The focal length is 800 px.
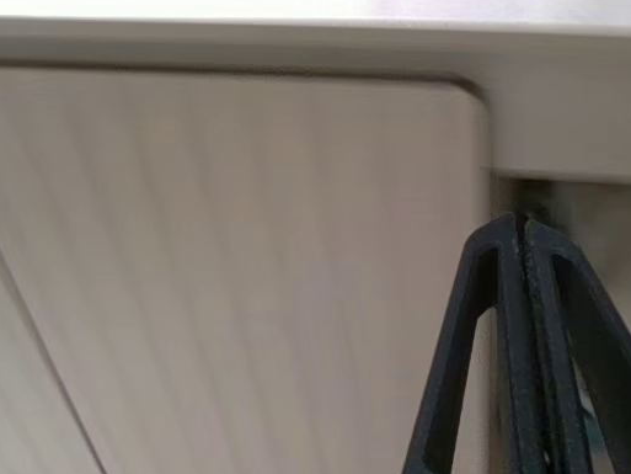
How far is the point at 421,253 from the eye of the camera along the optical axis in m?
0.595

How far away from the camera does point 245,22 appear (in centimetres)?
53.7

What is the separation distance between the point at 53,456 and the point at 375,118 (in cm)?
56.7

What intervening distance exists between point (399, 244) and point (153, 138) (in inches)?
7.45

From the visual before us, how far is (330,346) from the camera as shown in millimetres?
680

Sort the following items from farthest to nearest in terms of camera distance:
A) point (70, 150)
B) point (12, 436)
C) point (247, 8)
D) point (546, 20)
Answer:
point (12, 436), point (70, 150), point (247, 8), point (546, 20)

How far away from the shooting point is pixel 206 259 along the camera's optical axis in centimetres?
66.0

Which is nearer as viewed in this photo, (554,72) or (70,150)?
(554,72)

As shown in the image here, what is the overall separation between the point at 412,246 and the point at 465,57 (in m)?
0.149

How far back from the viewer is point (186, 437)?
81.2 centimetres

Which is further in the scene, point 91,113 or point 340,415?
point 340,415

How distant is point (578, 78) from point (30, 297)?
1.651 ft

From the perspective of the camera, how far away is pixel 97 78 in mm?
587

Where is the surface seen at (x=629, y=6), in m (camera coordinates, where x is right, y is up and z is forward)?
(0.200, 0.148, 0.497)

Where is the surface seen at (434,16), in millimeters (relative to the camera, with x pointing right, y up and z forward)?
(76, 138, 510)

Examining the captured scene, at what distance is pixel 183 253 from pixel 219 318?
0.068 m

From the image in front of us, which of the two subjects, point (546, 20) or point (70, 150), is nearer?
point (546, 20)

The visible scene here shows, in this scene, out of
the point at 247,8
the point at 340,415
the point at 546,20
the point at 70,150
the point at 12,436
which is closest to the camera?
the point at 546,20

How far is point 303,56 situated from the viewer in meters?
0.537

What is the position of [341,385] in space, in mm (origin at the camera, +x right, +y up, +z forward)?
(25, -129, 706)

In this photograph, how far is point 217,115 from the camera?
576 mm

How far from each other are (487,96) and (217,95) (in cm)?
18.1

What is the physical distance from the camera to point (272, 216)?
2.017 feet
